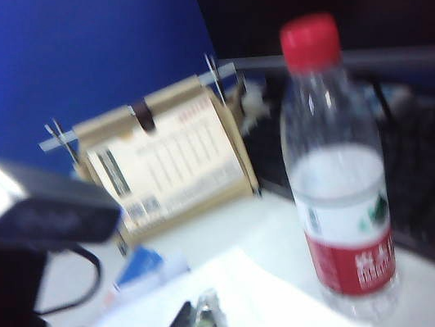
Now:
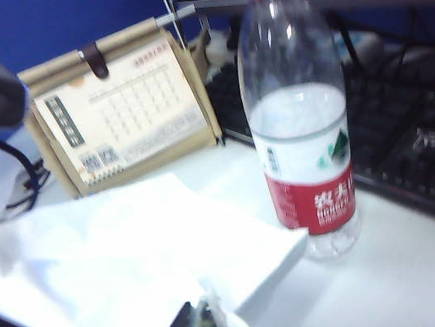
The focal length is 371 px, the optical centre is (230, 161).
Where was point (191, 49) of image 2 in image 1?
[228, 101]
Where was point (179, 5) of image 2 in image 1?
[219, 62]
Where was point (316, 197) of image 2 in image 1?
[357, 259]
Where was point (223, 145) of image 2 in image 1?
[260, 196]
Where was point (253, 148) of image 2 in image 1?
[291, 202]
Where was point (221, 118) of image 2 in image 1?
[257, 169]
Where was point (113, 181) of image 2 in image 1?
[155, 230]
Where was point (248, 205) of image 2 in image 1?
[285, 258]
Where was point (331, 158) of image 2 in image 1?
[371, 220]
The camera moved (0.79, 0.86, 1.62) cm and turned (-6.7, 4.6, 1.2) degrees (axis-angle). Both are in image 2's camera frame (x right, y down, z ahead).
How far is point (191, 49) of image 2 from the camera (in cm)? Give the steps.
In image 1: (228, 101)
Lens distortion: small
With the camera's turn undone = (228, 101) rotated by (6.7, -4.6, -1.2) degrees = (196, 55)
Parallax in y = 55 - 49 = 6 px, too small to triangulate
Estimated depth ≈ 63.3 cm
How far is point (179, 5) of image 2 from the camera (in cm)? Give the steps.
In image 1: (219, 62)
Lens distortion: small
With the camera's turn undone = (219, 62) rotated by (6.7, -4.6, -1.2) degrees = (185, 14)
Parallax in y = 14 - 5 = 9 px, too small to triangulate
Estimated depth ≈ 44.4 cm
